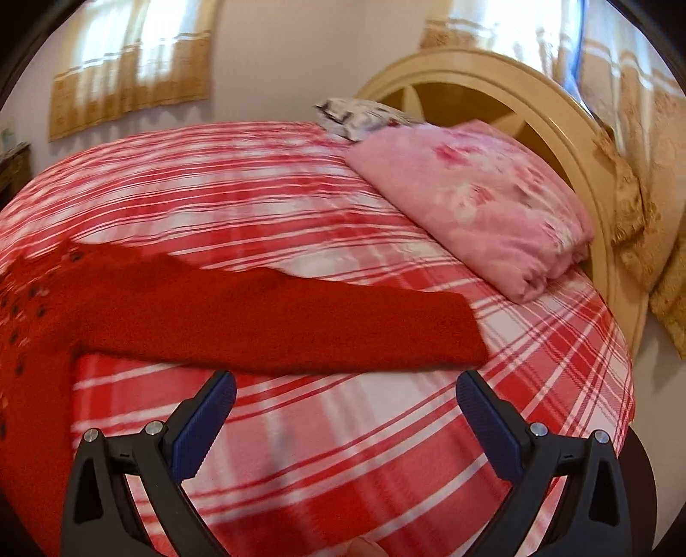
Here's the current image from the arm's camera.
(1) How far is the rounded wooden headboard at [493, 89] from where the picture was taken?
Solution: 609 mm
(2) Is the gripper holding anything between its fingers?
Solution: No, the gripper's fingers are open and nothing is held between them.
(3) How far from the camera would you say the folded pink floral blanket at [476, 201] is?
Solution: 351 mm
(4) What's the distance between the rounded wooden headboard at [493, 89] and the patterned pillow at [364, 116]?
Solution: 496 mm
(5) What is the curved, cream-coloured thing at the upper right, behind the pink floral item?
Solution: A bed headboard
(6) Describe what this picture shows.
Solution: A red garment with a long sleeve is spread out on a bed with a red and white plaid cover, with pink floral and black-and-white patterned bedding by a curved headboard, curtains behind, and an open black gripper in front.
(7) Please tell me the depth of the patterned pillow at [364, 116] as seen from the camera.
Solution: 761 mm
